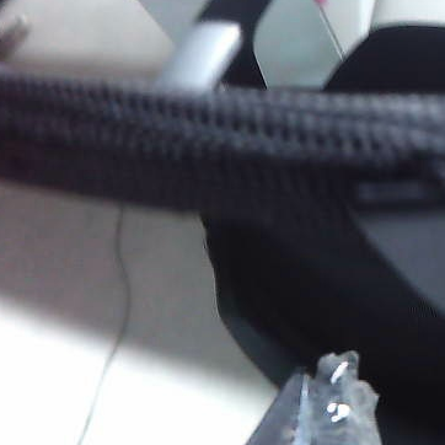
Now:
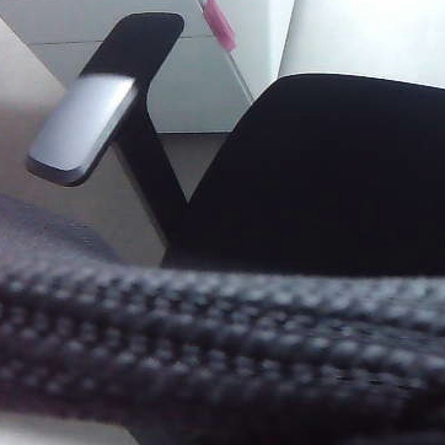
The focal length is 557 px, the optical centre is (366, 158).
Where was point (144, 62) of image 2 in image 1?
[248, 7]
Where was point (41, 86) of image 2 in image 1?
[151, 43]
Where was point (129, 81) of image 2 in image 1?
[237, 25]
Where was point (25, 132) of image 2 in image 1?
[138, 84]
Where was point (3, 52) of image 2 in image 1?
[117, 11]
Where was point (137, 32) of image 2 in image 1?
out of view
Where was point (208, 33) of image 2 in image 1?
out of view
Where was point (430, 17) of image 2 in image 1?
out of view
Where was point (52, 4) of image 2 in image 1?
out of view
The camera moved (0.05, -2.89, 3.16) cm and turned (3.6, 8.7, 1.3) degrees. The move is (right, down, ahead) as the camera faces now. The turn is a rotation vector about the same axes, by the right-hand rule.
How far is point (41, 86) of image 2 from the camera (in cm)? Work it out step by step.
Match in image 1: (151, 43)
Lens distortion: small
Without the rotation = (151, 43) rotated by (-3.6, -8.7, -1.3) degrees = (48, 78)
Parallax in y = 78 - 86 = -8 px, too small to triangulate
Depth by eye ≈ 161.9 cm
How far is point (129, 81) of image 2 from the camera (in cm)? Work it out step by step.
Match in image 1: (237, 25)
Lens distortion: small
Without the rotation = (237, 25) rotated by (-3.6, -8.7, -1.3) degrees = (143, 60)
Parallax in y = 60 - 81 = -21 px
Pixels from centre = 60 - 158 = -98 px
Depth = (focal length * move down - pixels from centre * move ahead) / parallax = (557 * (-2.89) - (-98) * 3.16) / (-21) = (-1609.73 - (-309.68)) / (-21) = -1300.05 / (-21) = 61.9 cm
